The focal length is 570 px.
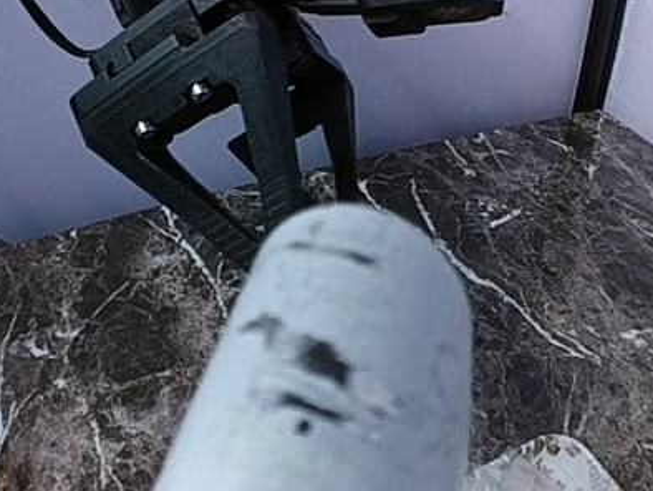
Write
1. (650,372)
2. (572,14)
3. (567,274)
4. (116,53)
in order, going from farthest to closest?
(572,14)
(567,274)
(650,372)
(116,53)

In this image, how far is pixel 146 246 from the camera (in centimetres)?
44.1

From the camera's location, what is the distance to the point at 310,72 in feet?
0.782

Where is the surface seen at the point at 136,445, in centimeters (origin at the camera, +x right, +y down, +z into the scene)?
(-11.1, 11.6, 30.6)

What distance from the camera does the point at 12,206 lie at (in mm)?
482

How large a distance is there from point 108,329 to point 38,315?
6.2cm

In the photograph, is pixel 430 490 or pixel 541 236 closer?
pixel 430 490

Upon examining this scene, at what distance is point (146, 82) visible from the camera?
6.14 inches

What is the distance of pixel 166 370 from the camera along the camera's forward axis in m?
0.348

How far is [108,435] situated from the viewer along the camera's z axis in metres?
0.309

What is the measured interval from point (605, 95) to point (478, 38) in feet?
0.707

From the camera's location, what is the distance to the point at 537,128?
58.1 centimetres

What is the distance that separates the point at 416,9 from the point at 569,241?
311mm

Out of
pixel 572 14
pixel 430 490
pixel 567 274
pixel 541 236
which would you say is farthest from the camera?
pixel 572 14

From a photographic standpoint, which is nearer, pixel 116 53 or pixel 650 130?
pixel 116 53

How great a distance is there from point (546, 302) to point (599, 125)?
0.312m

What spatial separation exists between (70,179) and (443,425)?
50.1 centimetres

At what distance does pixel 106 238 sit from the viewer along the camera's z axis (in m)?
0.451

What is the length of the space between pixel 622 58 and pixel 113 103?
645mm

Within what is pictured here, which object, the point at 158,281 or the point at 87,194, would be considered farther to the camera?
the point at 87,194

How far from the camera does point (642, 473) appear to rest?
278 mm

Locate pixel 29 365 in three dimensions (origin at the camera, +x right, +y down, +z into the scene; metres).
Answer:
(-0.204, 0.082, 0.347)

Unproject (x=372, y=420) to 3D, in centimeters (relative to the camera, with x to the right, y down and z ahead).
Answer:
(0.5, 1.9, 6.0)
